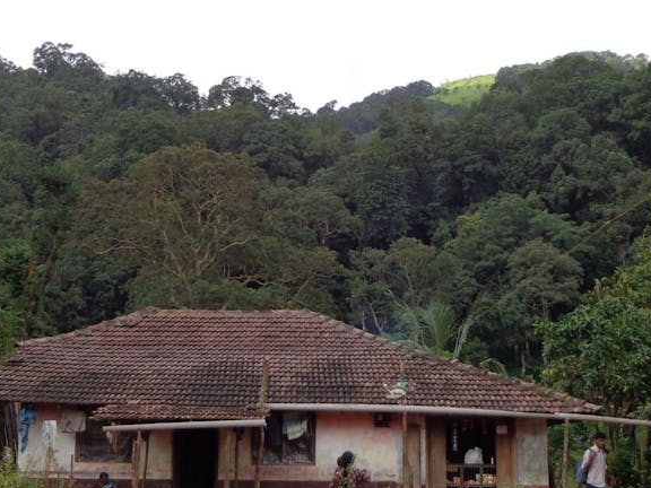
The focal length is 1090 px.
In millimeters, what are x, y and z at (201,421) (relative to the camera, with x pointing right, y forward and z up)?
(-1921, 16859, -2761)

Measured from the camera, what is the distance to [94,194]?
36688mm

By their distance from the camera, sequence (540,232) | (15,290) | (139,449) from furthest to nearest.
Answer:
(540,232) → (15,290) → (139,449)

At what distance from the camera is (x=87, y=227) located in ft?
121

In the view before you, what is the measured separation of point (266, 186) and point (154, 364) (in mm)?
26263

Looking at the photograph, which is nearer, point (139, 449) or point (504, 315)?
point (139, 449)

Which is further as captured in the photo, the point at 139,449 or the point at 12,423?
the point at 12,423

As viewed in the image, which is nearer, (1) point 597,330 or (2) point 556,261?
(1) point 597,330

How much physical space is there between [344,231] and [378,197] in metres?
3.65

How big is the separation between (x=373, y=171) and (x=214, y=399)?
3339 centimetres

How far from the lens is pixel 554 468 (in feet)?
74.7

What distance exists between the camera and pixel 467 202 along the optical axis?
52.1 m

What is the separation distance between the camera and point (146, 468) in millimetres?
16852

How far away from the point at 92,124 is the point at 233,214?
2380 cm

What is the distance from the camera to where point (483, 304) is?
39506 mm

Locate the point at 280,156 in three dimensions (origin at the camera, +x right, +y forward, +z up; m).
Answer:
(-2.18, 53.13, 4.26)

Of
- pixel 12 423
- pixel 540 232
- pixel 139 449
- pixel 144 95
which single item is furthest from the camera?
pixel 144 95

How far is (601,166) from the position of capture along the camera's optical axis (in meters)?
46.2

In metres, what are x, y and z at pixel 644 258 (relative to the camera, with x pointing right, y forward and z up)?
(6.77, 23.28, -0.30)

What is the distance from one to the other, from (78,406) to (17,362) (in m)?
1.96

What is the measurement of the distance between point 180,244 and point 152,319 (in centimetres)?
1406

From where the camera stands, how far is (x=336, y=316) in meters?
40.2

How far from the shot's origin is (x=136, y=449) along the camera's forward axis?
54.5 ft
